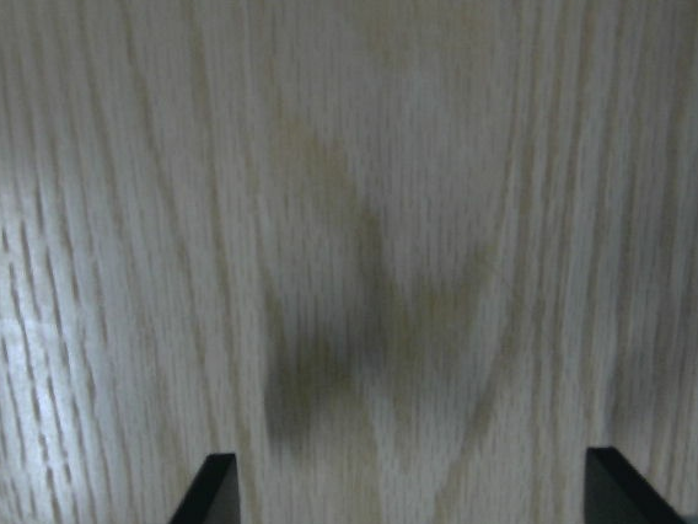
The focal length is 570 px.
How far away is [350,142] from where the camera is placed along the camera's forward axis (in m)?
0.159

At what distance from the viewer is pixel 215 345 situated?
16.9 cm

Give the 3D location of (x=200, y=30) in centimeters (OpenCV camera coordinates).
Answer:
(-3.9, -6.2, 15.3)

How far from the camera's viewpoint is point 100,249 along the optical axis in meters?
0.163

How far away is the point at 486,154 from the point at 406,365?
67 millimetres

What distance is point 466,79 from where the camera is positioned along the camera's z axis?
0.516ft

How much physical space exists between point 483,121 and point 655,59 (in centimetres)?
5.1

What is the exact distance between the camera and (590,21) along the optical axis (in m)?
0.155

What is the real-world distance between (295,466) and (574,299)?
0.325 feet

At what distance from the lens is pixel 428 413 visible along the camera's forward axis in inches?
6.90

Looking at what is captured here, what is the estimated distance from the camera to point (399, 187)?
0.162 meters

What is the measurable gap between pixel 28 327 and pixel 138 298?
0.033 m

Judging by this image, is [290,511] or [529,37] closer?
[529,37]

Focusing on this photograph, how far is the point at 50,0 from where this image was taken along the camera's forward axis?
5.91 inches

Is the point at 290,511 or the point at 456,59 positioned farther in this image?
the point at 290,511

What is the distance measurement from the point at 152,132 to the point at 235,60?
30 mm

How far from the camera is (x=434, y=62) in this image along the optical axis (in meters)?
0.156

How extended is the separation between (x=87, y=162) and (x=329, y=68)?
71 mm

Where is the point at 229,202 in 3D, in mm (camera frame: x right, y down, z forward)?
(-34, -17, 161)

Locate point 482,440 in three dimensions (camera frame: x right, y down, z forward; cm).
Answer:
(4.2, 5.6, 17.8)

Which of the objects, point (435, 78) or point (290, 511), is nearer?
point (435, 78)
